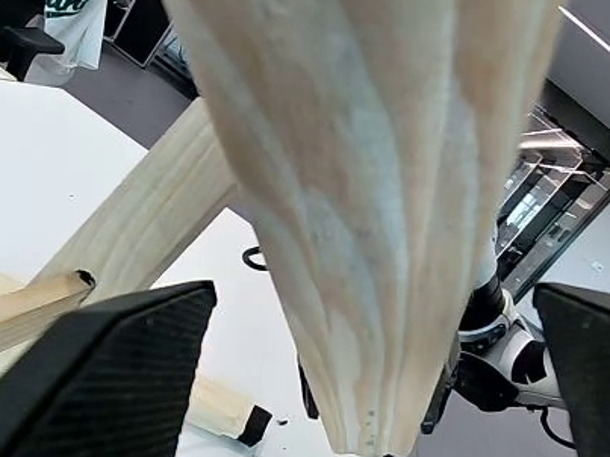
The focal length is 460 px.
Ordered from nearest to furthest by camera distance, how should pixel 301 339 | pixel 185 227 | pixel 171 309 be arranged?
pixel 171 309, pixel 301 339, pixel 185 227

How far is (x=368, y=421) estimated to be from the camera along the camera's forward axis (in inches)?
4.97

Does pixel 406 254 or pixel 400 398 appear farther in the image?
pixel 400 398

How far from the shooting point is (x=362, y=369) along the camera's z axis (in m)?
0.109

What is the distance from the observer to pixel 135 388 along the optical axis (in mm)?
73

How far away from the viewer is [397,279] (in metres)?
0.082

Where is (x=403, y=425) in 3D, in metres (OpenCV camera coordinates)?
(0.029, 0.059, 0.130)

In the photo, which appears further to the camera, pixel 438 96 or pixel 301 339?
pixel 301 339

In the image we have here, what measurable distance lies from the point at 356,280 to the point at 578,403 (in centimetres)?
4.5

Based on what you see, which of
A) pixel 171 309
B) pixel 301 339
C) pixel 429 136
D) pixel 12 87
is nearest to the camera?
pixel 429 136

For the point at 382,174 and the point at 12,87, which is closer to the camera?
the point at 382,174

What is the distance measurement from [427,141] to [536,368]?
0.382 metres

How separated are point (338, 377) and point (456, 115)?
3.04 inches

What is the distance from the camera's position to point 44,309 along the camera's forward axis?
0.195 meters

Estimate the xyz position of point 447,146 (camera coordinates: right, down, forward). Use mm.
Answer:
(20, -11, 63)

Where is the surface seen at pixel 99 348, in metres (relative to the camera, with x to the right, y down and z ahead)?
(-0.027, 0.016, 0.065)

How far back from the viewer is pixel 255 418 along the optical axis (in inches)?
15.32

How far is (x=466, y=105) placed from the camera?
60 mm

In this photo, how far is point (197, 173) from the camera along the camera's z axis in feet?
0.691

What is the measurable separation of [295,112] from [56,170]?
1.997 feet

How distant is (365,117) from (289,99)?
11mm

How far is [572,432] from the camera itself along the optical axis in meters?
0.077
